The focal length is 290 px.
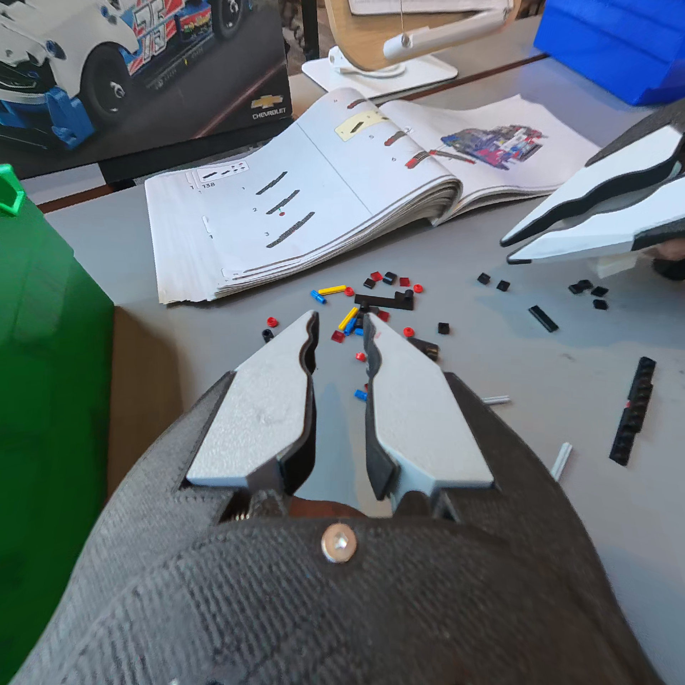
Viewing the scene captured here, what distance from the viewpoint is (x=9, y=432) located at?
11.6 centimetres

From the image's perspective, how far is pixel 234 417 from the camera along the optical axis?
0.078 m

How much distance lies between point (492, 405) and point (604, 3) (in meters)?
0.638

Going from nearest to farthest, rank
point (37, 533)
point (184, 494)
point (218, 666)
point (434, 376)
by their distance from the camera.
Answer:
point (218, 666) → point (184, 494) → point (434, 376) → point (37, 533)

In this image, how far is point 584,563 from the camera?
0.051m

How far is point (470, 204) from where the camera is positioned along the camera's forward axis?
28.6 centimetres

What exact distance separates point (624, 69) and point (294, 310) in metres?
0.601

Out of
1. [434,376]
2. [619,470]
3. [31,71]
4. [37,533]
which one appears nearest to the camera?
[434,376]

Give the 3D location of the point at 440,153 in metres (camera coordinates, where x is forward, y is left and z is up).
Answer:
(0.303, -0.103, 0.199)

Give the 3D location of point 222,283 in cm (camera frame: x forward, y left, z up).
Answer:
(22.4, 9.3, 4.6)

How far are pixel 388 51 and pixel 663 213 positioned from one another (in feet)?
1.145

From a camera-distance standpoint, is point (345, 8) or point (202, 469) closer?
point (202, 469)

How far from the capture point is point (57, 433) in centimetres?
14.1

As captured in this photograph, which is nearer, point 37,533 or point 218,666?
point 218,666

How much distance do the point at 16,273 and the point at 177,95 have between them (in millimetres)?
314

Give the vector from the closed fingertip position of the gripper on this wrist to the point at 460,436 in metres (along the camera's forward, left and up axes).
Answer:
(-0.079, -0.030, -0.039)

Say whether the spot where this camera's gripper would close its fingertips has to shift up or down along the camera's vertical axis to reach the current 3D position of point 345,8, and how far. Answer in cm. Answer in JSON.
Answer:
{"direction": "up", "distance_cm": 34.0}

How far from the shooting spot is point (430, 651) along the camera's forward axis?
1.54 inches

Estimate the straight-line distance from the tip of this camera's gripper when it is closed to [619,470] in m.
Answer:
0.193

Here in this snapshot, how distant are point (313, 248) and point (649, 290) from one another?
0.946 ft

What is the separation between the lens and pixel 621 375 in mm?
205

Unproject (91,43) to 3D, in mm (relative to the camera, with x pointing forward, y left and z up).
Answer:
(273, 239, 284)

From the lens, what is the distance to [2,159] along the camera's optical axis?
301 mm

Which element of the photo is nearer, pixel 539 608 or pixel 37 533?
pixel 539 608

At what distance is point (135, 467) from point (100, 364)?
0.173 m

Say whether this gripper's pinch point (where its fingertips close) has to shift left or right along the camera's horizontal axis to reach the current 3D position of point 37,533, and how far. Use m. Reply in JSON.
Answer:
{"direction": "left", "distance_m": 0.124}

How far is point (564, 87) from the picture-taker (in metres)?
0.450
